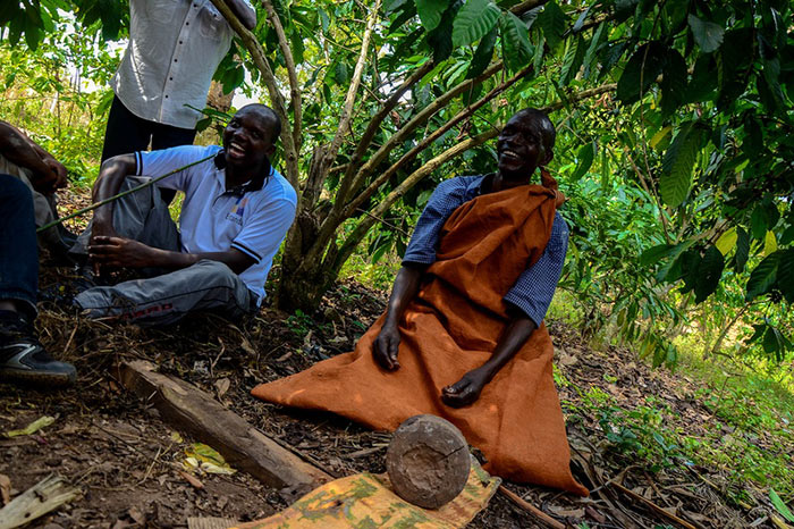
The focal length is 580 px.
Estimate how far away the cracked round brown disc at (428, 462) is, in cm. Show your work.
Endpoints: (429, 414), (429, 510)
Actual span ≈ 27.8 cm
Span in pixels = 510 - 414 = 96 px
Depth = focal length · actual span / span in pixels = 580 · 27.8 / 96 = 168.0 cm
